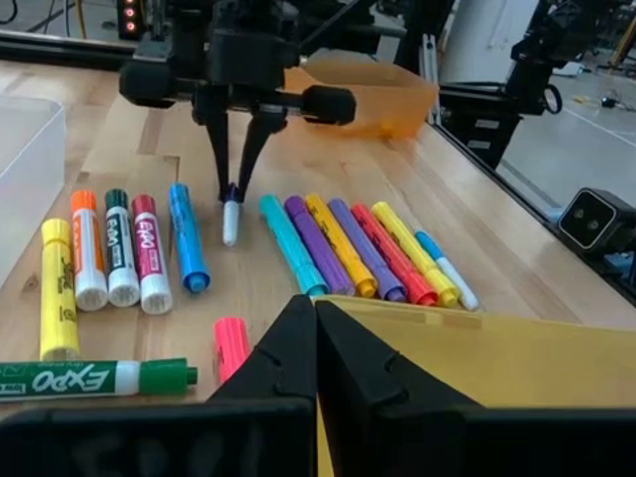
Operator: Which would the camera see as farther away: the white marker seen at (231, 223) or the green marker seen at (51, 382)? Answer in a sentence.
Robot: The white marker, it's more distant.
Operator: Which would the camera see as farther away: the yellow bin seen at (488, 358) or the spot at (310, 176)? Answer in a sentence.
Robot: The spot at (310, 176), it's more distant.
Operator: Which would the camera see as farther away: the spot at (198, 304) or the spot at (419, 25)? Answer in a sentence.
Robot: The spot at (419, 25), it's more distant.
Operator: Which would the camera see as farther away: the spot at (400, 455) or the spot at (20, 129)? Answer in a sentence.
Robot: The spot at (20, 129), it's more distant.
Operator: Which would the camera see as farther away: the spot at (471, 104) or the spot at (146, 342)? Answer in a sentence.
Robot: The spot at (471, 104), it's more distant.
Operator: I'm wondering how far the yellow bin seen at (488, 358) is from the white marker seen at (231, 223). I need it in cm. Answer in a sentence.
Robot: It's about 20.8 cm.
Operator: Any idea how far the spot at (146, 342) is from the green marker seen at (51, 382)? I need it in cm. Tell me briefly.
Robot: roughly 5.9 cm
